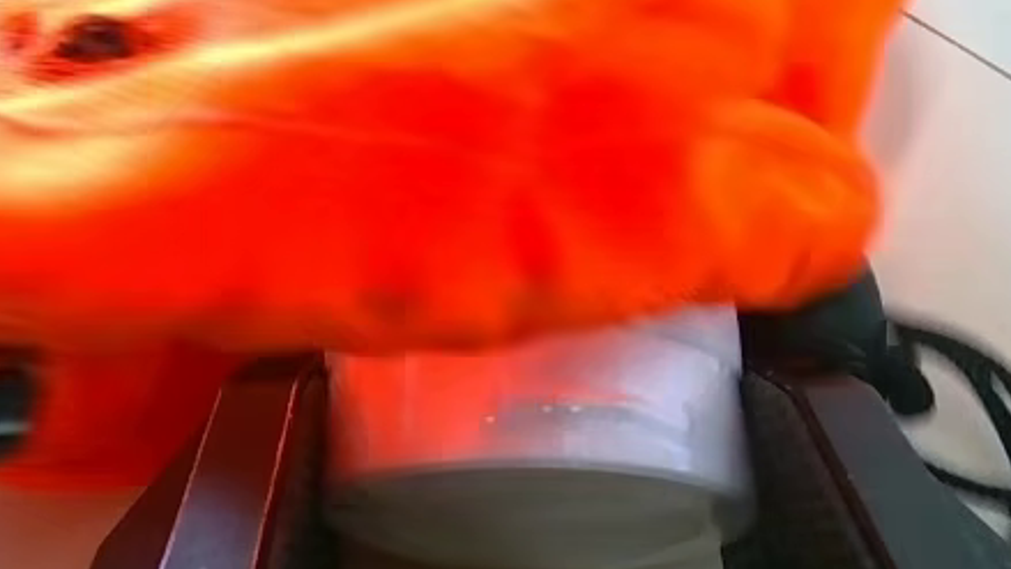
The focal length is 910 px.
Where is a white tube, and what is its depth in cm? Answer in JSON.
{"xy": [535, 448], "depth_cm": 6.6}
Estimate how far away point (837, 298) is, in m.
0.08
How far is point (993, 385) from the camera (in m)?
0.10
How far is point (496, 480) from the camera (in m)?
0.07
